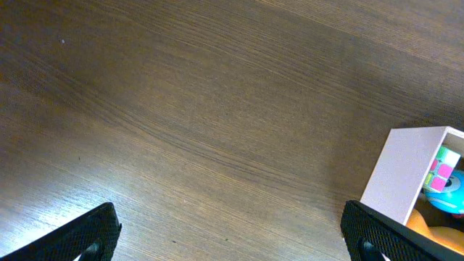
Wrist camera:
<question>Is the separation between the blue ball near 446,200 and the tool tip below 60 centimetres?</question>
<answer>Yes.</answer>
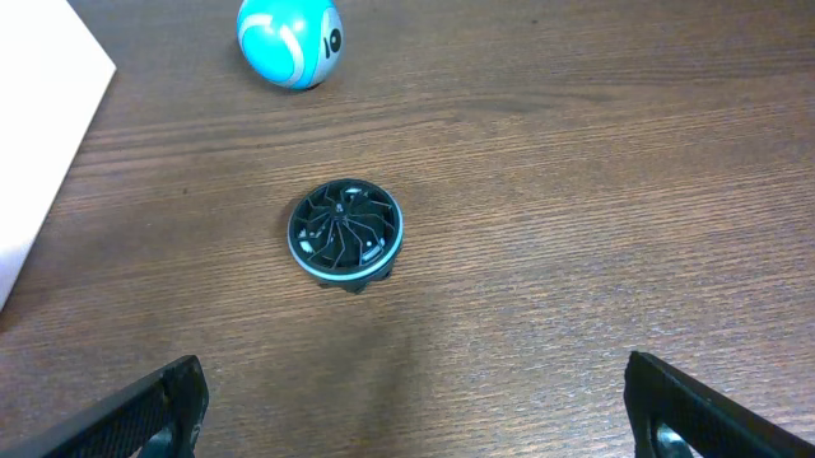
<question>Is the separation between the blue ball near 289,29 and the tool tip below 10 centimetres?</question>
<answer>No.</answer>
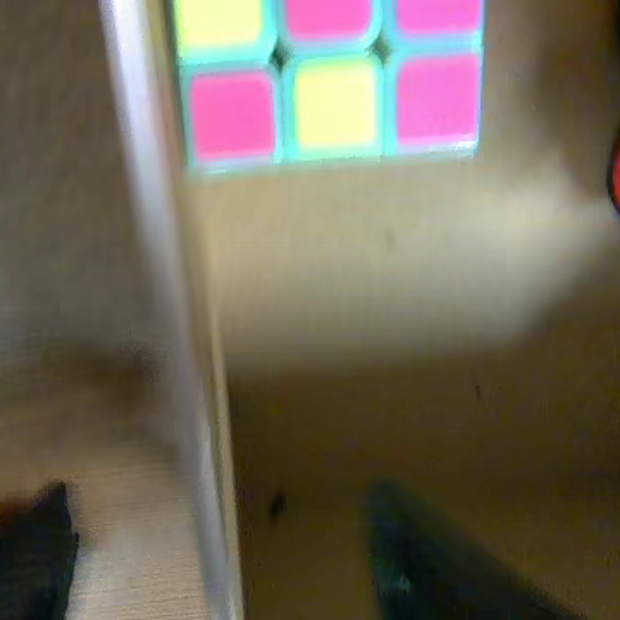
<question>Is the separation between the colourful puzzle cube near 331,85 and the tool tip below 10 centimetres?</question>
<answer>Yes.</answer>
